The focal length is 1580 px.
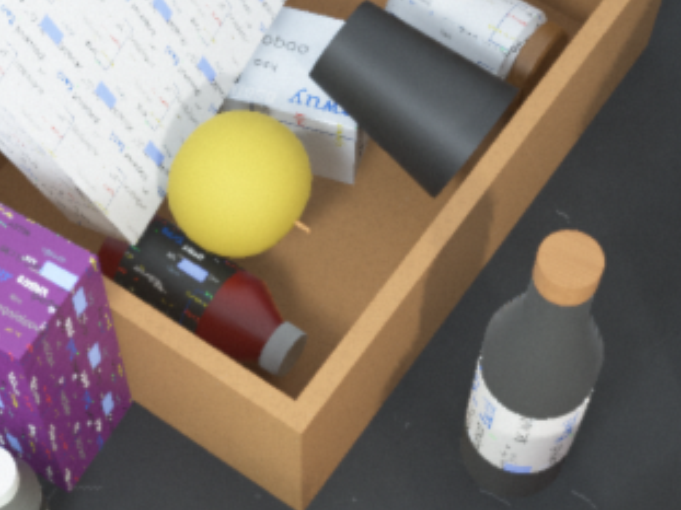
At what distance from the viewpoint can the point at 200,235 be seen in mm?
879

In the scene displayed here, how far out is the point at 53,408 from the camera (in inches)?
31.96

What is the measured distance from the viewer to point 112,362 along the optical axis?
0.861 m

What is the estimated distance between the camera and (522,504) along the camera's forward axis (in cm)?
90.3

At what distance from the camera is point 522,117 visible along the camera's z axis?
0.885 meters

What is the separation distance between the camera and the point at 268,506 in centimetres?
89.9

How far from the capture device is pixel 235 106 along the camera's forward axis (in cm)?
95.7

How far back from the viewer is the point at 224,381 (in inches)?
31.66

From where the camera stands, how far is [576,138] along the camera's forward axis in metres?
1.018
